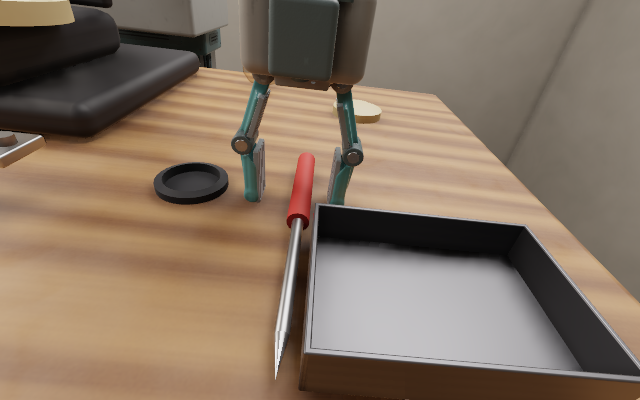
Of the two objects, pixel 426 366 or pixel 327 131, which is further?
pixel 327 131

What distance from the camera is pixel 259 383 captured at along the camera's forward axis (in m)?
0.134

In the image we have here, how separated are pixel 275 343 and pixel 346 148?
0.131m

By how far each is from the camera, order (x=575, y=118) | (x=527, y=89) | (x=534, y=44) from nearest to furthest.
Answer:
(x=575, y=118) → (x=534, y=44) → (x=527, y=89)

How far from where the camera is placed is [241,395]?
12.9cm

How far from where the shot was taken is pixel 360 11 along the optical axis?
0.157 meters

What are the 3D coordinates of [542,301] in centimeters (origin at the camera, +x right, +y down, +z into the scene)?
(12.9, 5.9, 18.0)

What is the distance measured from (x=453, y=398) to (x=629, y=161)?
166.0 cm

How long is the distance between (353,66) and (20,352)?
207mm

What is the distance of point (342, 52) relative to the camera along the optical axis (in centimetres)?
16.7

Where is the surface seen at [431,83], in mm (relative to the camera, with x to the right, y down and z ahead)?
(639, -668, 1777)

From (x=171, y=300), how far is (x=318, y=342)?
0.080 m

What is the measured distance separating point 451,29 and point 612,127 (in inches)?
34.04

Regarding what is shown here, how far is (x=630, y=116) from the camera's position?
4.171 ft

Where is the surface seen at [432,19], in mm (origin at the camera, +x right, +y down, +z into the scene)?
(581, -931, 1600)

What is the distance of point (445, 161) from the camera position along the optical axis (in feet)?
1.123

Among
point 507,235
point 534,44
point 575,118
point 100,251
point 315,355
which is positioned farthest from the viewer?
point 534,44

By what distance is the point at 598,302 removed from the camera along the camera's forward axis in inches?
7.62

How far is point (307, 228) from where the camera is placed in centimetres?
22.3

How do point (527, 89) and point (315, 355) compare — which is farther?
point (527, 89)

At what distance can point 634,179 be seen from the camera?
1.230 meters

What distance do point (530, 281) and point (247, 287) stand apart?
0.171m

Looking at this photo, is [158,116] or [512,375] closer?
[512,375]
